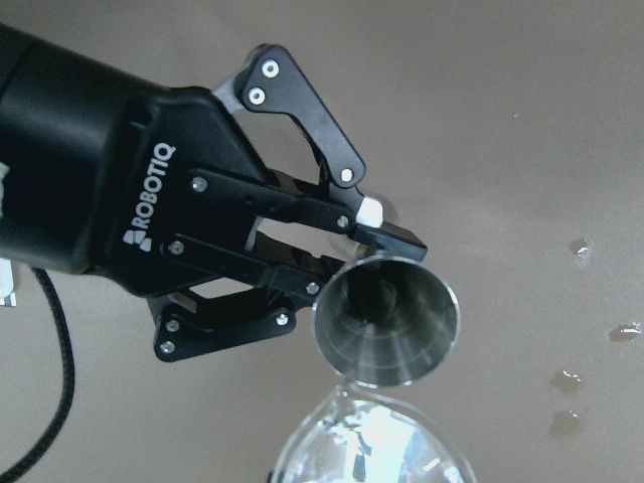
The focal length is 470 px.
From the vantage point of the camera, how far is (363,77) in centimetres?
31.1

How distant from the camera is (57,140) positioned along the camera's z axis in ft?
0.431

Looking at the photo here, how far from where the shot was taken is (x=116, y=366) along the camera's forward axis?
1.342ft

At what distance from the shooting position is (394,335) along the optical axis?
17.4cm

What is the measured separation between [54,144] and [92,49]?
25.7 centimetres

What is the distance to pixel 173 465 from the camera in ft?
1.394

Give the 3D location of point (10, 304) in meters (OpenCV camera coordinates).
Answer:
(-0.278, 0.057, 0.413)

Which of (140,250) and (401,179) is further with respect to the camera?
(401,179)

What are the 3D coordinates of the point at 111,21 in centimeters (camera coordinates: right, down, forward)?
(-15.2, -15.7, 33.4)

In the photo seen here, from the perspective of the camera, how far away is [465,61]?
0.976ft

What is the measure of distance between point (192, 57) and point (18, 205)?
0.229 meters

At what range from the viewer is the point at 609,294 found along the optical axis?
1.037 feet

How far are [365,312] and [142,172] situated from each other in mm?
98

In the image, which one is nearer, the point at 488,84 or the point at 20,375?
the point at 488,84

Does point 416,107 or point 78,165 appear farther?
point 416,107

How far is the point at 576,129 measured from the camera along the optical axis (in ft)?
0.968

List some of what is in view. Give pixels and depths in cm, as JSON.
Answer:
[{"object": "jigger", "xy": [386, 320], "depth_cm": 18.0}]

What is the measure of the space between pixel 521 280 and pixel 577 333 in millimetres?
55
